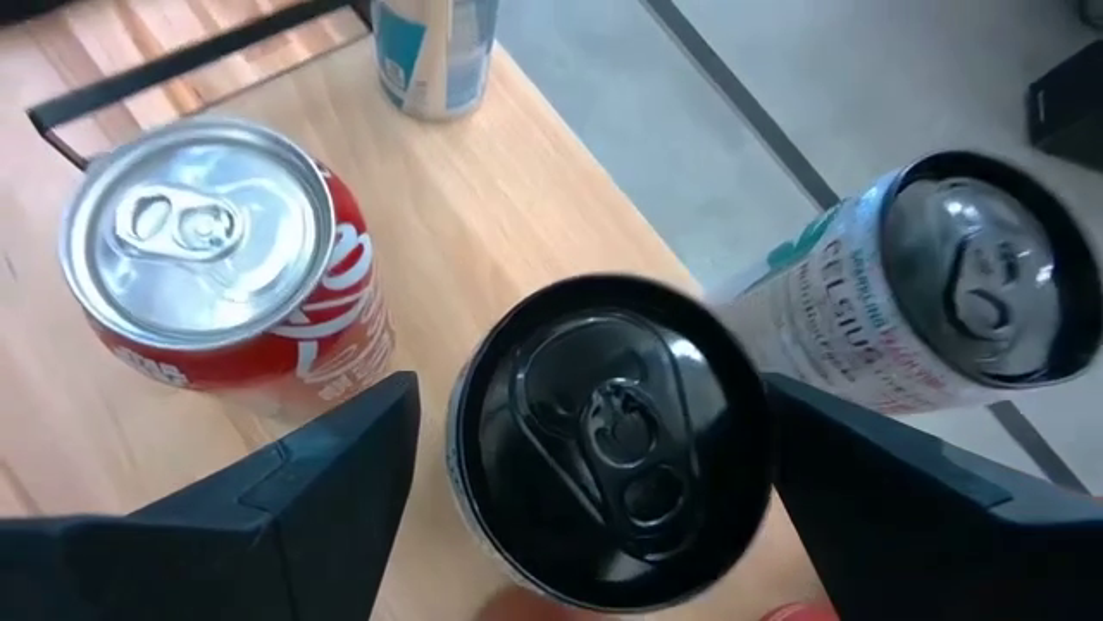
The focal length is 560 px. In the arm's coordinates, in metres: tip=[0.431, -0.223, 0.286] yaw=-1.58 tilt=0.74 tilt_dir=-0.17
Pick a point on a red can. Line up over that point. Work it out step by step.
Red can: at (219, 257)
Going straight down, the gripper lands at: (601, 400)
Offset right in the image ≈ -0.080 m
Offset up in the image ≈ 0.031 m
Image right, in the arm's axes = (cos(yaw), sin(yaw)) = (cos(-1.58), sin(-1.58)) = (-0.009, -1.000)
Image up, in the arm's axes = (-sin(yaw), cos(yaw)) = (1.000, -0.009)
Move = offset right × image right + offset up × image up = -0.080 × (-0.009, -1.000) + 0.031 × (1.000, -0.009) = (0.032, 0.080) m
New position = tip + move = (0.431, -0.223) + (0.032, 0.080) = (0.463, -0.143) m
Length of the move = √(0.032² + 0.080²) = 0.086 m
Already lined up (within 0.02 m)? 0.086 ≥ 0.02, so no
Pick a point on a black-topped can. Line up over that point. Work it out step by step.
Black-topped can: at (610, 416)
Going straight down, the gripper lands at: (601, 400)
Offset right in the image ≈ -0.002 m
Offset up in the image ≈ -0.006 m
Image right, in the arm's axes = (cos(yaw), sin(yaw)) = (cos(-1.58), sin(-1.58)) = (-0.009, -1.000)
Image up, in the arm's axes = (-sin(yaw), cos(yaw)) = (1.000, -0.009)
Move = offset right × image right + offset up × image up = -0.002 × (-0.009, -1.000) + (-0.006) × (1.000, -0.009) = (-0.006, 0.002) m
New position = tip + move = (0.431, -0.223) + (-0.006, 0.002) = (0.425, -0.221) m
Length of the move = √((-0.006)² + 0.002²) = 0.006 m
Already lined up (within 0.02 m)? 0.006 < 0.02, so yes
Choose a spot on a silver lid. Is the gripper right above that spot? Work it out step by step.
Silver lid: at (197, 230)
Going straight down, the gripper lands at: (601, 400)
Offset right in the image ≈ -0.086 m
Offset up in the image ≈ 0.036 m
Image right, in the arm's axes = (cos(yaw), sin(yaw)) = (cos(-1.58), sin(-1.58)) = (-0.009, -1.000)
Image up, in the arm's axes = (-sin(yaw), cos(yaw)) = (1.000, -0.009)
Move = offset right × image right + offset up × image up = -0.086 × (-0.009, -1.000) + 0.036 × (1.000, -0.009) = (0.037, 0.086) m
New position = tip + move = (0.431, -0.223) + (0.037, 0.086) = (0.468, -0.137) m
Length of the move = √(0.037² + 0.086²) = 0.094 m
Lined up (within 0.02 m)? 0.094 ≥ 0.02, so no
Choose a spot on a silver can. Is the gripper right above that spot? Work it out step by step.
Silver can: at (921, 309)
Going straight down, the gripper lands at: (601, 400)
Offset right in the image ≈ 0.062 m
Offset up in the image ≈ 0.018 m
Image right, in the arm's axes = (cos(yaw), sin(yaw)) = (cos(-1.58), sin(-1.58)) = (-0.009, -1.000)
Image up, in the arm's axes = (-sin(yaw), cos(yaw)) = (1.000, -0.009)
Move = offset right × image right + offset up × image up = 0.062 × (-0.009, -1.000) + 0.018 × (1.000, -0.009) = (0.017, -0.062) m
New position = tip + move = (0.431, -0.223) + (0.017, -0.062) = (0.448, -0.285) m
Length of the move = √(0.017² + (-0.062)²) = 0.064 m
Lined up (within 0.02 m)? 0.064 ≥ 0.02, so no
